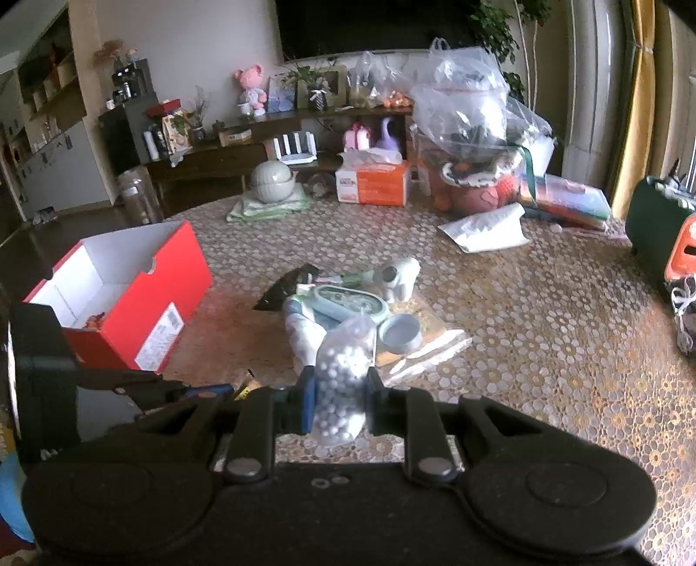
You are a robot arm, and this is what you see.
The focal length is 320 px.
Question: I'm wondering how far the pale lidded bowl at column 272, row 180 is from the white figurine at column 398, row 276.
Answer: 0.386 meters

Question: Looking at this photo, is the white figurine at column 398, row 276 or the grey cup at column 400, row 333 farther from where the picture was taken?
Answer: the white figurine

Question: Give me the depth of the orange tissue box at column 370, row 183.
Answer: 0.566 meters

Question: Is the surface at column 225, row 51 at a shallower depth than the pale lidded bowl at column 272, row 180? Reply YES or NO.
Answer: NO

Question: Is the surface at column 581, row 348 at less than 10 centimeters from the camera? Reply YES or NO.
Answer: NO

